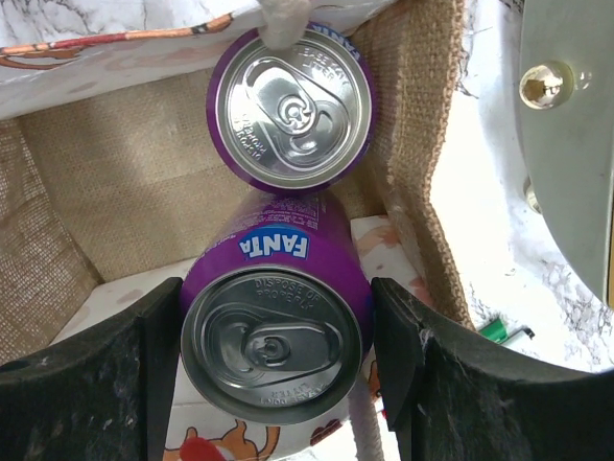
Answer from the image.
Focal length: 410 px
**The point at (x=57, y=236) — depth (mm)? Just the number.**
259

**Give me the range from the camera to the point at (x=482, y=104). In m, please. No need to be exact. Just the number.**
0.26

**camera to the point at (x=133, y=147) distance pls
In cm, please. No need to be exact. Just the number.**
25

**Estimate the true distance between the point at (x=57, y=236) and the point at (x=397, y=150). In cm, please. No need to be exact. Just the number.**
23

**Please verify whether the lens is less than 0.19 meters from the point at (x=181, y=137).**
No.

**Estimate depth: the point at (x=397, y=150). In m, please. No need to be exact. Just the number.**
0.14

